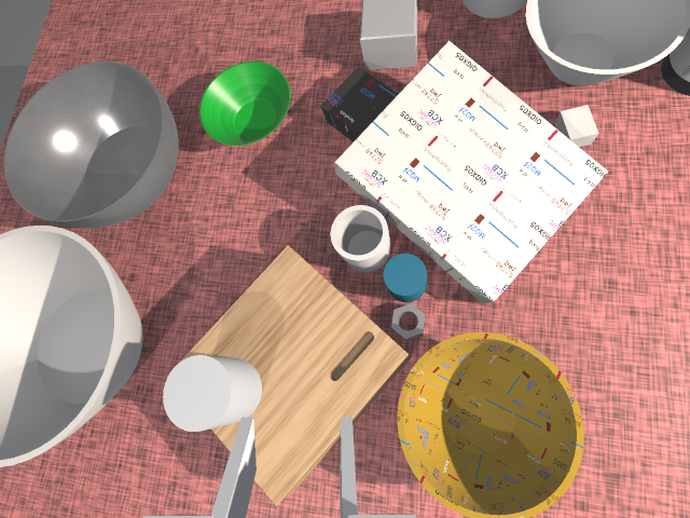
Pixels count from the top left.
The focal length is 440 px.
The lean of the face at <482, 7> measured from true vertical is 9 deg.
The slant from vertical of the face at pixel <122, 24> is 90 deg.
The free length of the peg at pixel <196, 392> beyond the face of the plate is 5.3 cm.
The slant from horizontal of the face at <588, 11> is 60 deg.
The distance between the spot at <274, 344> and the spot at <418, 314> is 11.9 cm.
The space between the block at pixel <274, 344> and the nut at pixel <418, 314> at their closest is 0.7 cm.
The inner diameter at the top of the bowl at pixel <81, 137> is 15.9 cm.
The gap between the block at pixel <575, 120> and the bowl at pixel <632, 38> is 1.8 cm.
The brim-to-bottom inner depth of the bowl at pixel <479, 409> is 5.7 cm.
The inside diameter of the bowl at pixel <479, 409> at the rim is 10.9 cm.
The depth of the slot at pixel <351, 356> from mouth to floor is 1.2 cm.
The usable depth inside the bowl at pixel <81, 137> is 6.4 cm.
